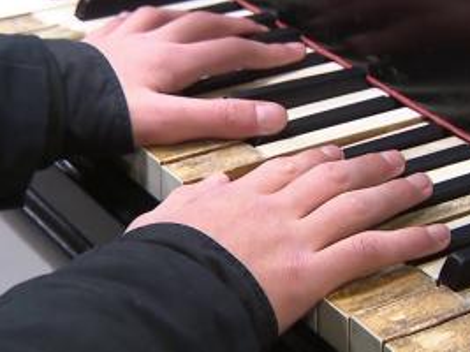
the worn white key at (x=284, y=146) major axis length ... 0.143 m.
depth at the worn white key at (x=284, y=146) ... 1.150 m.
